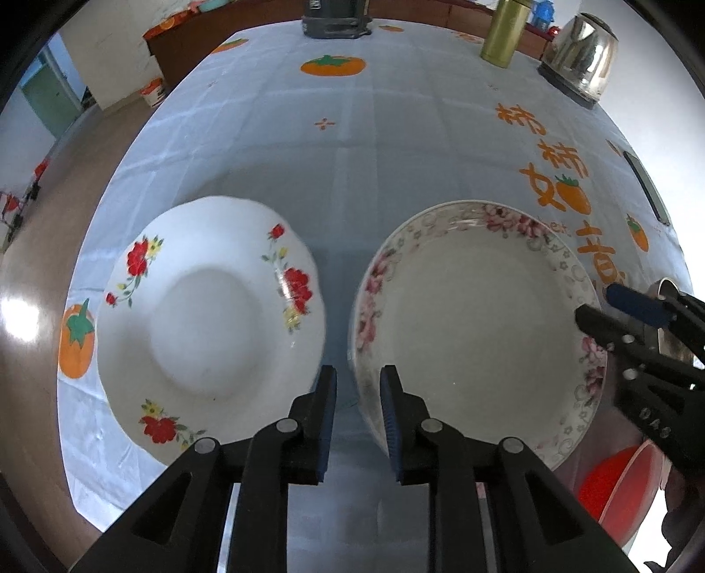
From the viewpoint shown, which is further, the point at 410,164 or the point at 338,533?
the point at 410,164

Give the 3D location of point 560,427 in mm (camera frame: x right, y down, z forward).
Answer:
(126, 76, 118)

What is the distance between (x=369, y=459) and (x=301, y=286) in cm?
11.0

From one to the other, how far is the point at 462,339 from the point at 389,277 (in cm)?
5.8

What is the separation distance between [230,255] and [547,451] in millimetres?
239

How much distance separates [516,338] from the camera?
15.0cm

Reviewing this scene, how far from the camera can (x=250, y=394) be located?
5.81 inches

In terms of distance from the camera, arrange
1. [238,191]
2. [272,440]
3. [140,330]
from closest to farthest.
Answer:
[272,440]
[140,330]
[238,191]

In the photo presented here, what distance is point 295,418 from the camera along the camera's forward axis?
8.1 cm

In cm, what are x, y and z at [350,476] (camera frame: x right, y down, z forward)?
(-0.3, 10.5, 14.1)

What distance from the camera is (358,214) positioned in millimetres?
190

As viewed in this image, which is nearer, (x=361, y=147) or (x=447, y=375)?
(x=447, y=375)

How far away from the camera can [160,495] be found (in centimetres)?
4.2

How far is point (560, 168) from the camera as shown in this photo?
219 mm

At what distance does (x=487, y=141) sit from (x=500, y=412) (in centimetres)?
25.5

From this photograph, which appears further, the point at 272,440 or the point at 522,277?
the point at 522,277

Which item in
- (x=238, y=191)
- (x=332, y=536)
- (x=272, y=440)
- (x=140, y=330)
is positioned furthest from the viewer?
(x=238, y=191)

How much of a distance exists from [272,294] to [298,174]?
0.108 m

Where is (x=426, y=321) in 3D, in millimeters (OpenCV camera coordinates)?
(40, 10, 148)

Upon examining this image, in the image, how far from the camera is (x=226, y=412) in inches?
5.63

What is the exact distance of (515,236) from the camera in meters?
0.152

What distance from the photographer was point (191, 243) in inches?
6.52

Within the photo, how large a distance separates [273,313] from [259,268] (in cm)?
3.1
